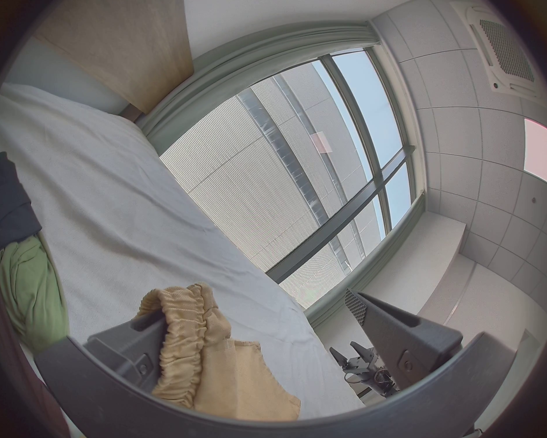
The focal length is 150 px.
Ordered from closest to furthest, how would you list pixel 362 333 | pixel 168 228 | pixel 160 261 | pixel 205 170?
pixel 160 261
pixel 168 228
pixel 205 170
pixel 362 333

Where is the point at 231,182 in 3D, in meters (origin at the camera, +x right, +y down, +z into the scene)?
(-0.303, -0.269, 1.058)

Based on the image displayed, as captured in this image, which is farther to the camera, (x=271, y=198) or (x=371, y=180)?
(x=371, y=180)

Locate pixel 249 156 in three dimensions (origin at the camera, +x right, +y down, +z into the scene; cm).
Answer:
(-17.3, -45.9, 104.6)

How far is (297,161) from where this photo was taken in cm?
119.3

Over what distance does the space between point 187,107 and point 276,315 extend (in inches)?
49.31

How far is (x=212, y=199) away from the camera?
1042 mm

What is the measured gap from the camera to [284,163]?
1161 mm

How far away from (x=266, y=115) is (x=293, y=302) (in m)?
1.592

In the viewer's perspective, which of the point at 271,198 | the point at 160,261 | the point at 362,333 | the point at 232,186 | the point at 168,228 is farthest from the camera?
the point at 362,333

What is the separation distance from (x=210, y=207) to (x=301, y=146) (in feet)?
2.855

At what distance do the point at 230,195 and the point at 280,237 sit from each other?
0.585 metres

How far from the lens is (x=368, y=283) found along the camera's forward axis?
179.9cm

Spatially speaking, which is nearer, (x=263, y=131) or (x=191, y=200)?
(x=191, y=200)

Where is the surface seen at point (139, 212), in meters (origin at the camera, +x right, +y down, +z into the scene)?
(-0.360, -0.017, 0.321)

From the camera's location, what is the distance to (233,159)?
1.014 meters

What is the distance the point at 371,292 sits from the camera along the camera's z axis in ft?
5.623

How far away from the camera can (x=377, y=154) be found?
152.3 centimetres

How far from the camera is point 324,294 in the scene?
1700mm

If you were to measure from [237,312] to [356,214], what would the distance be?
1436mm

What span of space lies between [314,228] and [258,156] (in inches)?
33.81

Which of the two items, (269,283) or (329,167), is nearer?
(269,283)

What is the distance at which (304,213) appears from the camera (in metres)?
1.378
